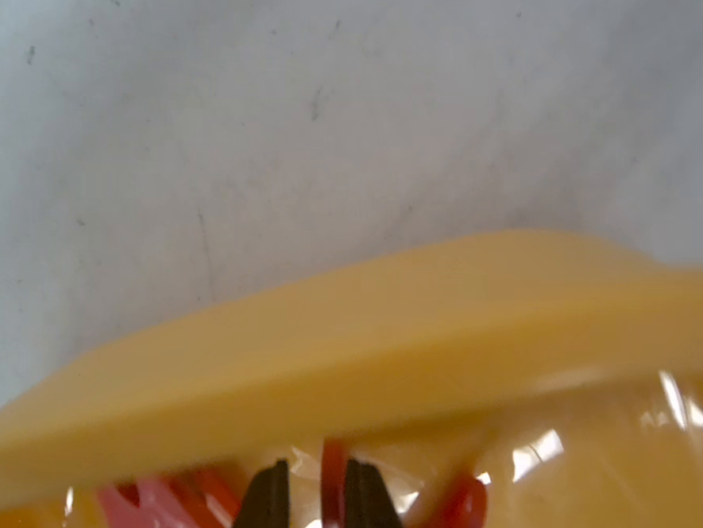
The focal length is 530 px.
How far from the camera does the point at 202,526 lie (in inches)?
4.06

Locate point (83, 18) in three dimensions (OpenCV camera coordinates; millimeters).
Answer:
(-51, -43, 93)

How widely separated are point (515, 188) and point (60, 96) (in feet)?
0.288

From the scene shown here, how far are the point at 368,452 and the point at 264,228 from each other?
0.043m

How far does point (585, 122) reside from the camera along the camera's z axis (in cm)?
9.3

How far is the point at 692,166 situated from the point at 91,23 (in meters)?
0.110

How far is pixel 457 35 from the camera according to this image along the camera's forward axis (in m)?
0.090

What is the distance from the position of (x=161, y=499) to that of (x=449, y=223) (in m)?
0.071

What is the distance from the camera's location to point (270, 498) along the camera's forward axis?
3.45 inches

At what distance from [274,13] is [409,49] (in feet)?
0.082

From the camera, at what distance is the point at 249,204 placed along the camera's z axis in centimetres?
10.1

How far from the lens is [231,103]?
3.78 inches

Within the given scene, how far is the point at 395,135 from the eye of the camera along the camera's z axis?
0.096m

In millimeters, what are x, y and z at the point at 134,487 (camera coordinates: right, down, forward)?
(-42, 39, 107)

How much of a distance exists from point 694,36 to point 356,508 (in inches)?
3.50

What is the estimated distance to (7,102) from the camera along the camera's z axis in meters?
0.099

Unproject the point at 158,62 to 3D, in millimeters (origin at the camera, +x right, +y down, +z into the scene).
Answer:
(-37, -35, 95)

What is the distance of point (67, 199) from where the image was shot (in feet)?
0.340
